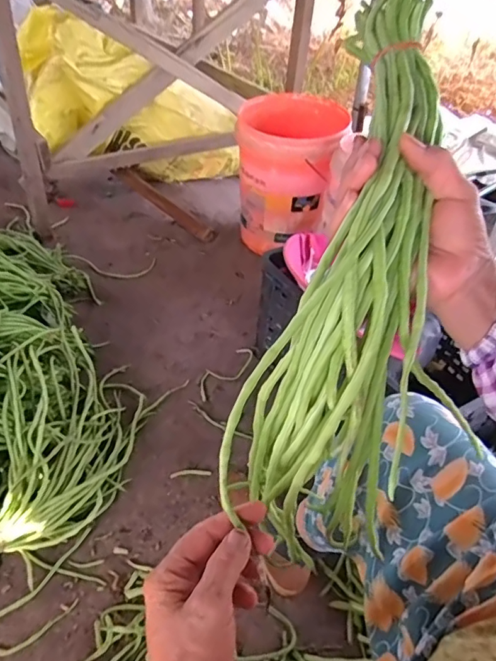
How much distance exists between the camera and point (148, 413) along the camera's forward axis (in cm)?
99.3

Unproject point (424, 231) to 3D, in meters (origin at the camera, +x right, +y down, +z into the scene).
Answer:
(0.116, -0.065, 0.328)

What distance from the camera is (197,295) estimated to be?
4.308ft

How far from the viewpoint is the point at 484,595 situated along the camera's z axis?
1.250 feet

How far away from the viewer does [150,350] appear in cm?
115.2

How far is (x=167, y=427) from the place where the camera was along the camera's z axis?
98.3 centimetres

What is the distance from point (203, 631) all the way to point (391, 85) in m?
0.365

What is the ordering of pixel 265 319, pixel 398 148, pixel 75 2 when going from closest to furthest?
pixel 398 148
pixel 265 319
pixel 75 2

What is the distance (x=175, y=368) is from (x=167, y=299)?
248 mm

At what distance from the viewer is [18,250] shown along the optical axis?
4.262 ft

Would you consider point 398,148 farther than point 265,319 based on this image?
No

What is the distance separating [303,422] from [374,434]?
5.5 centimetres

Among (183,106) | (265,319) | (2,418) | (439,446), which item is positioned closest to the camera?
(439,446)

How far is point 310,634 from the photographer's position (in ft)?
2.275

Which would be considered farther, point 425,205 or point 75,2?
point 75,2

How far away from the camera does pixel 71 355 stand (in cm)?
95.8

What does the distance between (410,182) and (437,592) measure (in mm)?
336

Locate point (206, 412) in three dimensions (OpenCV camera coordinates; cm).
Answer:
(-8.7, 17.3, 102.0)

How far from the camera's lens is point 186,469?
91.1cm

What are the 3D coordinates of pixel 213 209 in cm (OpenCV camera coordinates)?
(-11.7, -39.8, 166.2)

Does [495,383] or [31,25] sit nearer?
[495,383]

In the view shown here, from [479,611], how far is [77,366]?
2.670 feet
